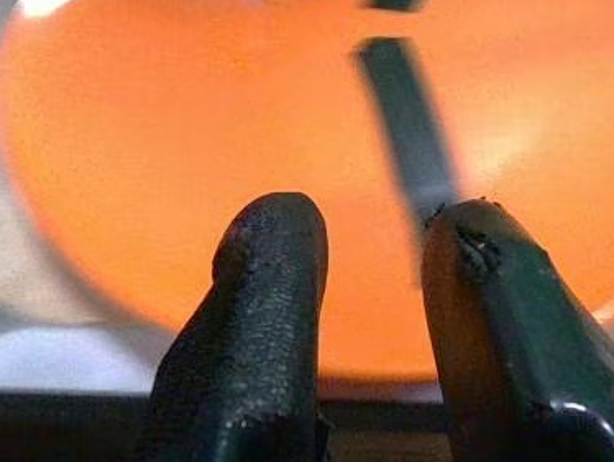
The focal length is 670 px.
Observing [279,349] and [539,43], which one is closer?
[279,349]

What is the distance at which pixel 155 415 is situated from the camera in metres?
0.065

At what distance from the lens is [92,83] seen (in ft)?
0.728

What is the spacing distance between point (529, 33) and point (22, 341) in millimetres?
172

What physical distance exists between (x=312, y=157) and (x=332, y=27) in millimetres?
61

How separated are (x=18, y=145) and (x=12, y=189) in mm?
16

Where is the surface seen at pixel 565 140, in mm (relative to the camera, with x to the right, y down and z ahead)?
(70, -24, 178)

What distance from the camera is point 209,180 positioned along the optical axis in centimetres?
19.2

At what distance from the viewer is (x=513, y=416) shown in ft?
0.205

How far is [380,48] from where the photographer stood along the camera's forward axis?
217 mm

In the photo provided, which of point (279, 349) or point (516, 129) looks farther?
point (516, 129)

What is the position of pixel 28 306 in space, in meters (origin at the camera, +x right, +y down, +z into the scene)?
(-0.074, 0.020, 0.181)

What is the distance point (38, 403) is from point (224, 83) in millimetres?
110

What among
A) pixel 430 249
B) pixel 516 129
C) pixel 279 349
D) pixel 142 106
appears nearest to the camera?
pixel 279 349

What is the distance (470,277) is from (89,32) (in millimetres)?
203

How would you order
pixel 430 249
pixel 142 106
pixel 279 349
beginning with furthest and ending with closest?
pixel 142 106 > pixel 430 249 > pixel 279 349

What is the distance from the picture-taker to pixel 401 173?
0.598ft

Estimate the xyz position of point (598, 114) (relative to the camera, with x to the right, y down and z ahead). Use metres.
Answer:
(0.080, -0.032, 0.180)

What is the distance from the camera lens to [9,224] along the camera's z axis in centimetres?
20.0

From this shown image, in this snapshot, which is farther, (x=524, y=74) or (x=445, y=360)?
(x=524, y=74)

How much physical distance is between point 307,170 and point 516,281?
0.398 feet

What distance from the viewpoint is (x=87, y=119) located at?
8.30 inches

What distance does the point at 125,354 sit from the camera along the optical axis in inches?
6.73
